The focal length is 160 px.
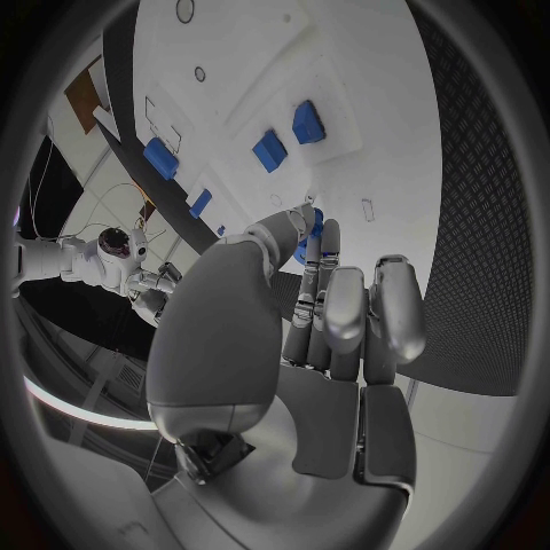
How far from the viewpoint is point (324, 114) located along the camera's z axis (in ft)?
0.244

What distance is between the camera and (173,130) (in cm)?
12.5

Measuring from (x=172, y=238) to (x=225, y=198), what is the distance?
1731 mm

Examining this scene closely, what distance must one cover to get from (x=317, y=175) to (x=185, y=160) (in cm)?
21.2

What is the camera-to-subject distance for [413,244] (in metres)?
0.110

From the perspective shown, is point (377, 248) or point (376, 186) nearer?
point (376, 186)

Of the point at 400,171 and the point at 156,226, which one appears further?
the point at 156,226

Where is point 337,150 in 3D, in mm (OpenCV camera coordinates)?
(40, -67, 88)

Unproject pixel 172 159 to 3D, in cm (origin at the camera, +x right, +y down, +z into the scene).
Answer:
(-17.1, -14.8, 19.1)

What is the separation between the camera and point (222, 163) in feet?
0.537

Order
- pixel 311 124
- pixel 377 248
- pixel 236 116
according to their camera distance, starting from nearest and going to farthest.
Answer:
1. pixel 311 124
2. pixel 236 116
3. pixel 377 248

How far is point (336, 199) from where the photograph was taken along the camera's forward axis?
0.421 feet

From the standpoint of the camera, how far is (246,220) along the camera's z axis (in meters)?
0.233

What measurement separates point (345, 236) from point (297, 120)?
0.109 meters

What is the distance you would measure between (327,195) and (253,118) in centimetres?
8.2

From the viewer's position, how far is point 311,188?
12.8 cm

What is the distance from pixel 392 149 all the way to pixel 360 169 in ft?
0.088

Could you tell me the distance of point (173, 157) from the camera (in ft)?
0.632

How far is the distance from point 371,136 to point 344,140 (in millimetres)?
18

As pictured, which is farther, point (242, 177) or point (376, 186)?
point (242, 177)

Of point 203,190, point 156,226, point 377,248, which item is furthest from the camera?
point 156,226

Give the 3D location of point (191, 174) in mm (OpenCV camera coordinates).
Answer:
(-145, -135, 218)

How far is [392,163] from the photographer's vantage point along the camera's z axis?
77 mm
